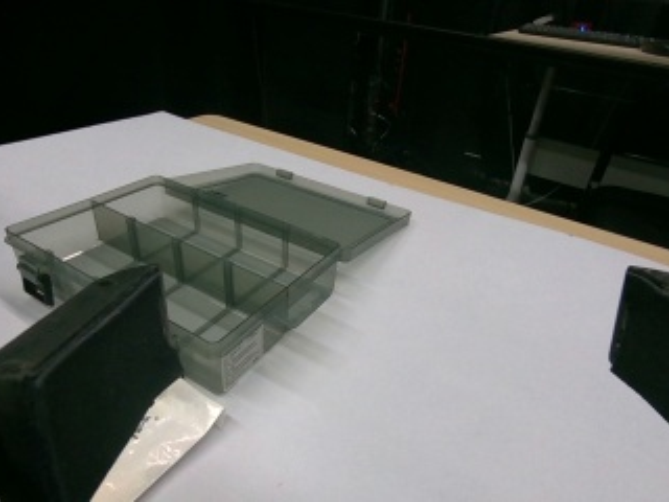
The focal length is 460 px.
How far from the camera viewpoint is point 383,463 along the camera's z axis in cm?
23.0

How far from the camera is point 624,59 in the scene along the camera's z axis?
1.155 m

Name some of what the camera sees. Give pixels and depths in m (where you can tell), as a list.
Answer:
- printed label (155, 444): 0.226 m
- smoky clear plastic organiser box (187, 256)

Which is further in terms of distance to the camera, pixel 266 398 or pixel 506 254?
pixel 506 254

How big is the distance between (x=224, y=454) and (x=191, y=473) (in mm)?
17

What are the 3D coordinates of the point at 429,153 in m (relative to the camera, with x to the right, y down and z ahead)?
(0.435, -0.443, 2.060)

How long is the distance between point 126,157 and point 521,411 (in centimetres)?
49.4

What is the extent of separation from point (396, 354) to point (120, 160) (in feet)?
1.345

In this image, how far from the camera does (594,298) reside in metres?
0.362

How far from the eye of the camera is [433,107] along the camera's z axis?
1.959 meters

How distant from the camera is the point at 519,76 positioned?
1734mm

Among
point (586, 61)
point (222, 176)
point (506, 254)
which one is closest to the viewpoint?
point (506, 254)

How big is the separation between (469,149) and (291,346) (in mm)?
1838

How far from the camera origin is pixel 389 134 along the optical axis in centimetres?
212.6

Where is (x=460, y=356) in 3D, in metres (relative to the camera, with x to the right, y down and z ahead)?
(0.084, 0.070, 0.297)

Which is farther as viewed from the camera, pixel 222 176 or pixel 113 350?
pixel 222 176

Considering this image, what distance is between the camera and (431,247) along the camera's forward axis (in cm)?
41.3

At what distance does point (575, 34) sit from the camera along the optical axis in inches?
54.67
